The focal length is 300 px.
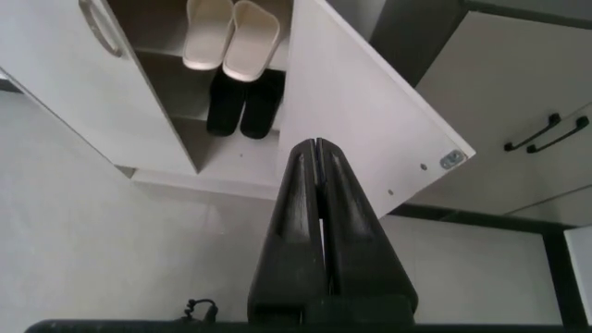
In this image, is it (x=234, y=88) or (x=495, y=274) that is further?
(x=495, y=274)

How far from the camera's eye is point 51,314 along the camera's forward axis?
2.955ft

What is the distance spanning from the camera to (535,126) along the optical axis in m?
0.51

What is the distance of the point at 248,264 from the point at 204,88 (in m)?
0.56

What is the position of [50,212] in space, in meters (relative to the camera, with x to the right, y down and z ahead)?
(-0.804, 0.159, 0.995)

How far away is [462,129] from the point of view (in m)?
0.53

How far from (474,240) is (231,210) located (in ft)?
3.04

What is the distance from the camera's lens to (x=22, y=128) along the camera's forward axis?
1.09 metres

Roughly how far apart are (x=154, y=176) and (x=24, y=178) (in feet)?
1.45

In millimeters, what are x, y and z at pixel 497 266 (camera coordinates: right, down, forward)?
(778, 389, 1125)

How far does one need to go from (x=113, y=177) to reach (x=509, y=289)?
1.49 meters

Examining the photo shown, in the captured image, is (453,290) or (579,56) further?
(453,290)

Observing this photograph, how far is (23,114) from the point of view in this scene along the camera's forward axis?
3.605ft

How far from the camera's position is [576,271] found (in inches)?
43.37

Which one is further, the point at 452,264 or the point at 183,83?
the point at 452,264

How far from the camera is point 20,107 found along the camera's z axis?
43.47 inches

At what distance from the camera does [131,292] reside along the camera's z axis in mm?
942

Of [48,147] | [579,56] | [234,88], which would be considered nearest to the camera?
[579,56]

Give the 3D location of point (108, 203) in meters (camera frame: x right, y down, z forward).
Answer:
(-0.621, 0.133, 1.013)

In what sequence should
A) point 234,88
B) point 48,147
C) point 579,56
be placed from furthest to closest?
1. point 48,147
2. point 234,88
3. point 579,56

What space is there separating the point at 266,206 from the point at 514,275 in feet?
3.20

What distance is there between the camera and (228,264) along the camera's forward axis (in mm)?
977

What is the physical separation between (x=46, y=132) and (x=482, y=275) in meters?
1.70
